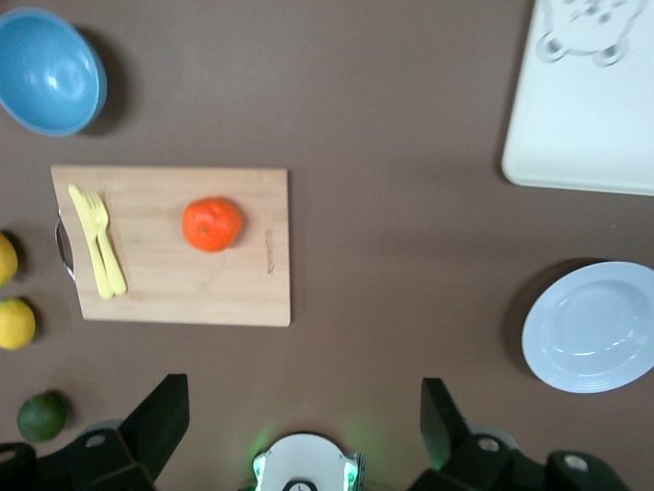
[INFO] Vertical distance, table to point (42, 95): 1.9 cm
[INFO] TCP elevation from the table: 41.8 cm
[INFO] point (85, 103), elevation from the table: 1.7 cm
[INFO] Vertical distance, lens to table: 55.2 cm
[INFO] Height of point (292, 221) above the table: 0.0 cm
